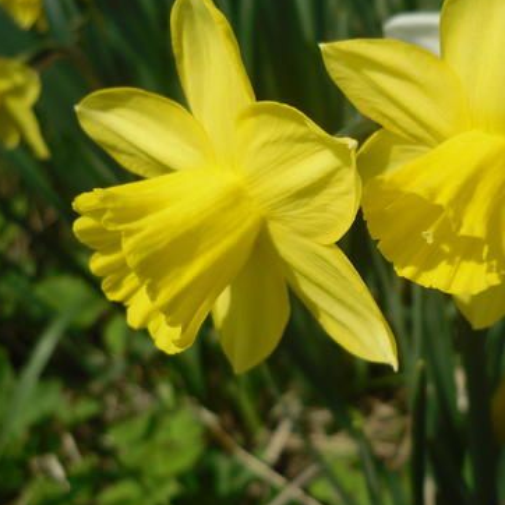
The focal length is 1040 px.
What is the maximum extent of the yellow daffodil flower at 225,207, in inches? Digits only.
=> 4.1
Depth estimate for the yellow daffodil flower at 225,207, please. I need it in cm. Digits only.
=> 26.3
